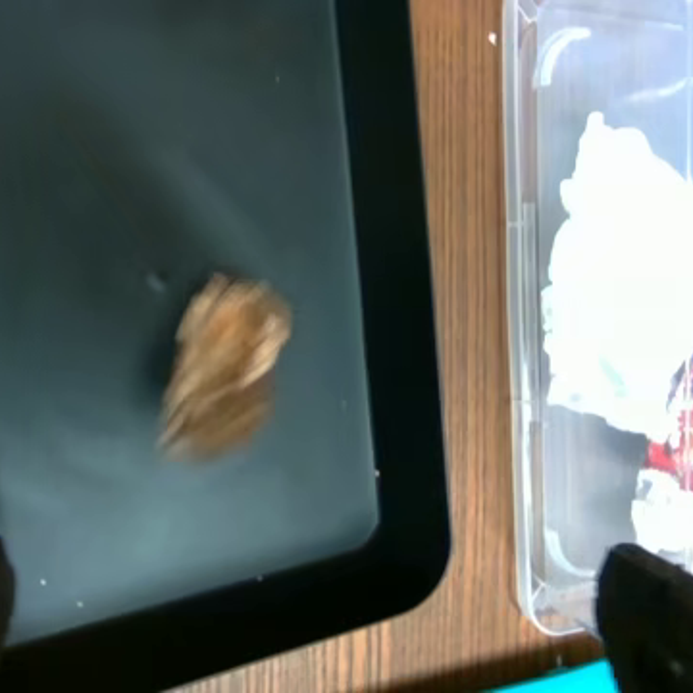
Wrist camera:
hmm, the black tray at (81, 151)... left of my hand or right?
left
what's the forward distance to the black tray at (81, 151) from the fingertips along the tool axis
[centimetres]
15.8
